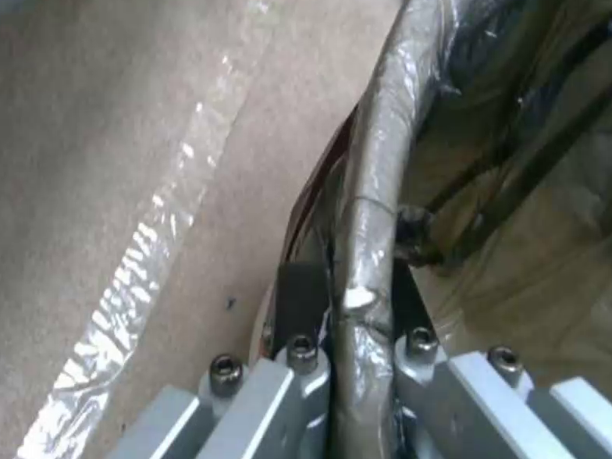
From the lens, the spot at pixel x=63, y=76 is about 32.0 cm away.
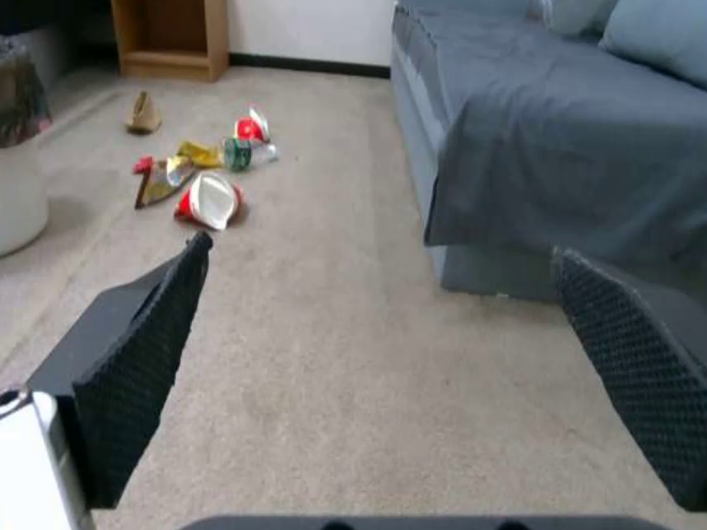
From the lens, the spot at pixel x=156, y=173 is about 93.2 cm away.
